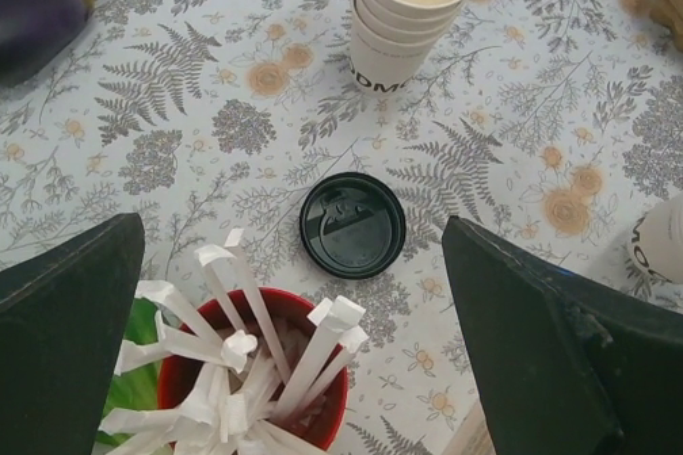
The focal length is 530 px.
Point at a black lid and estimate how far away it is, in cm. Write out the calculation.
Pixel: (353, 217)
Edges: (352, 172), (352, 278)
Apparent size = 278 − 172 = 106 px
Real size ≈ 9.2 cm
Depth = focal length × real size / apparent size = 530 × 9.2 / 106 = 46.0 cm
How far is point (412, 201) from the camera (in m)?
0.49
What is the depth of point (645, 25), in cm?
58.5
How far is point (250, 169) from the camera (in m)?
0.50
